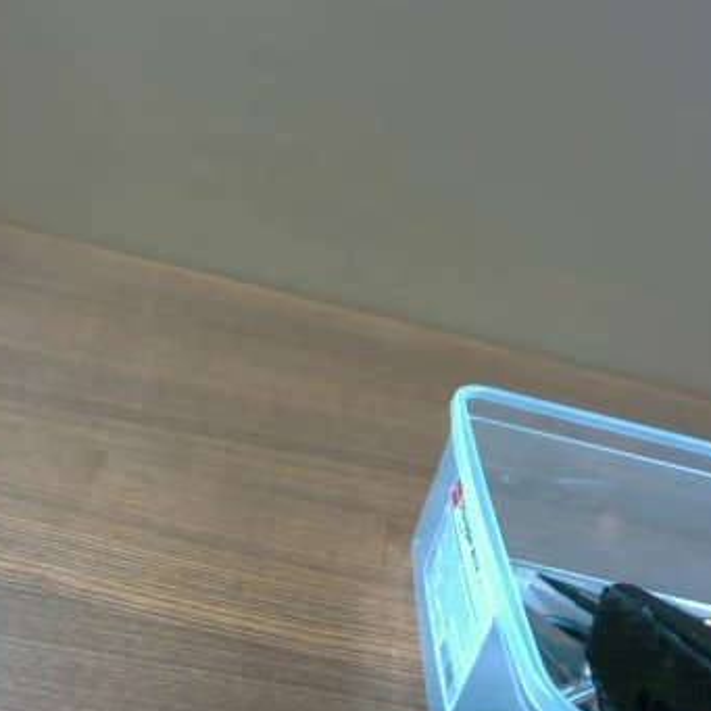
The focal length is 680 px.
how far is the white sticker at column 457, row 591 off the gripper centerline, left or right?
Right 7.1 centimeters.
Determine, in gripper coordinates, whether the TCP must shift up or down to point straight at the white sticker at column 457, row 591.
Down.
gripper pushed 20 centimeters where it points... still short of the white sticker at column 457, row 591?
No.
